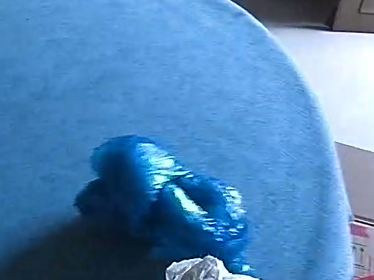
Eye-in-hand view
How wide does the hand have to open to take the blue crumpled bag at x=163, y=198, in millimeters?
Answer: 55 millimeters.
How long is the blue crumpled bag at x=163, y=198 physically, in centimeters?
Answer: 10.8 centimeters.
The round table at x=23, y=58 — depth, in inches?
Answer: 15.8 inches.
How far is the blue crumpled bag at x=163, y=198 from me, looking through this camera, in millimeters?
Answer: 247 millimeters.
